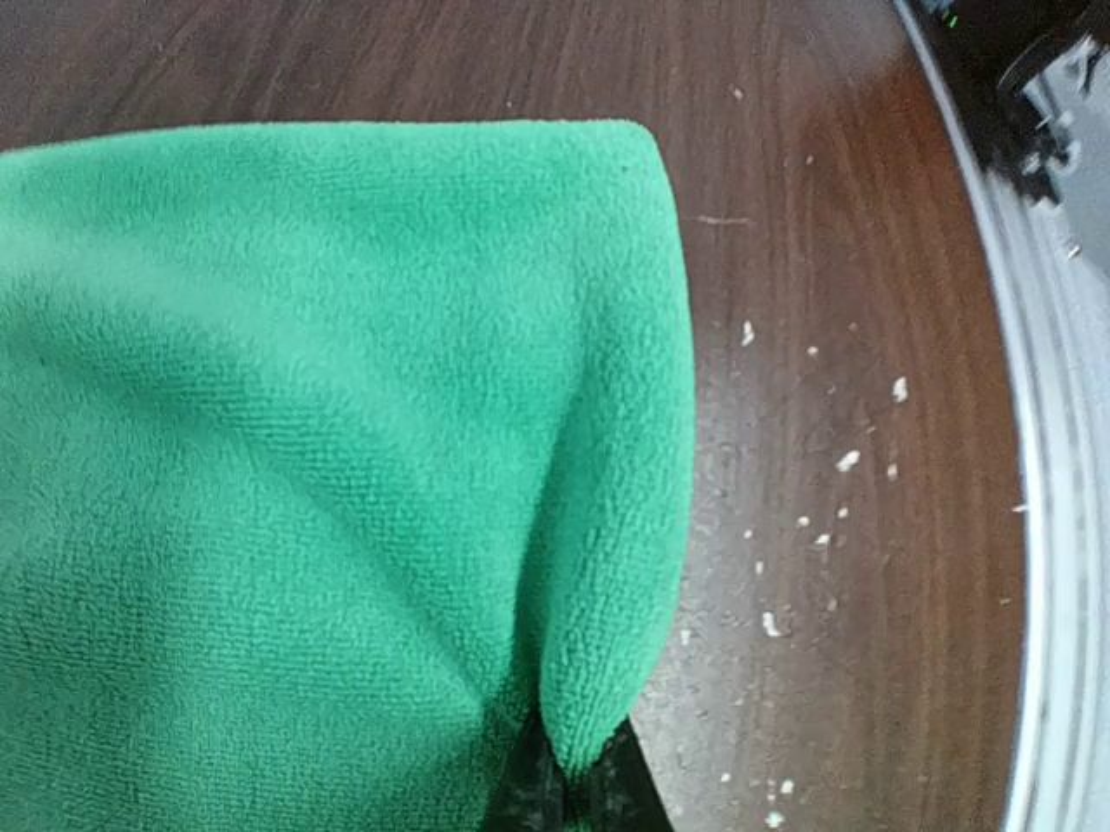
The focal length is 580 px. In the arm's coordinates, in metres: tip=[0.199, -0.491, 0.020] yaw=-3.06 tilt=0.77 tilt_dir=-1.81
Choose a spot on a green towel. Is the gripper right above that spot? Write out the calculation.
Green towel: pixel (349, 382)
Spot straight below the gripper: (561, 725)
Offset right in the image ≈ -0.043 m
Offset up in the image ≈ 0.057 m
Image right, in the arm's axes = (cos(yaw), sin(yaw)) = (cos(-3.06), sin(-3.06)) = (-0.997, -0.082)
Image up, in the arm's axes = (-sin(yaw), cos(yaw)) = (0.082, -0.997)
Move = offset right * image right + offset up * image up = -0.043 * (-0.997, -0.082) + 0.057 * (0.082, -0.997) = (0.048, -0.053) m
Goal = tip + move = (0.199, -0.491) + (0.048, -0.053) = (0.247, -0.544) m
Distance to move = sqrt(0.048^2 + (-0.053)^2) = 0.072 m
Lined up (within 0.02 m)? 0.072 >= 0.02, so no
